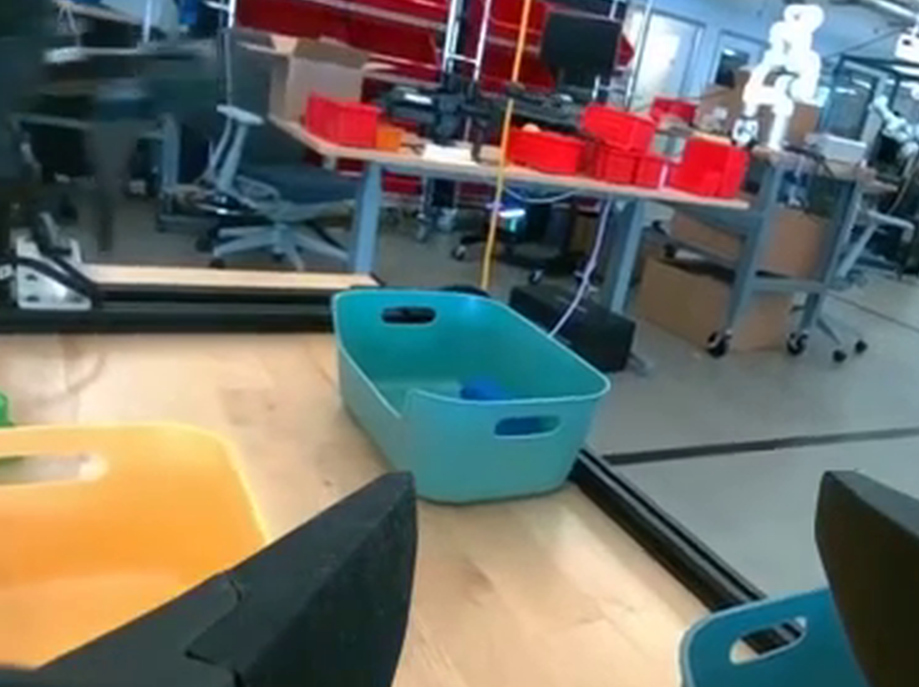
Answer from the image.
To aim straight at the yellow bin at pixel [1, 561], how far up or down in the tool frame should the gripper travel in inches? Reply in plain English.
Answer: 5.4 in down in the wrist view.
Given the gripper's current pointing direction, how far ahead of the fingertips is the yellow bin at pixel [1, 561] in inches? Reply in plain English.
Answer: The yellow bin at pixel [1, 561] is 7.3 in ahead.
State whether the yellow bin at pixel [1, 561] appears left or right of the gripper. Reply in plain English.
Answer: Confirmed: left.
